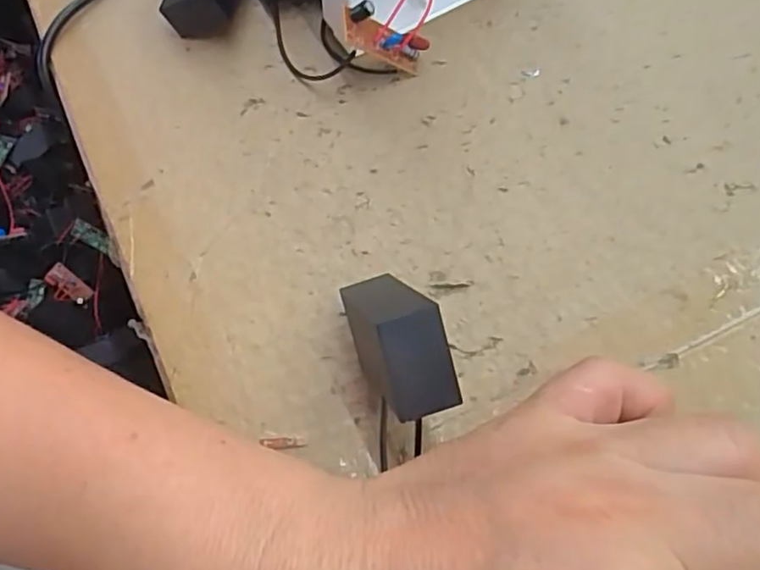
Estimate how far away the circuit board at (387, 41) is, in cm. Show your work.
Opposite edges: (343, 17), (419, 61)
Physical size ≈ 3.6 cm
Size in the image = √((419 - 343)² + (61 - 17)²) = 88 px
Focal length ≈ 640 px
Distance = focal length × physical size / size in the image = 640 × 3.6 / 88 = 26.2 cm
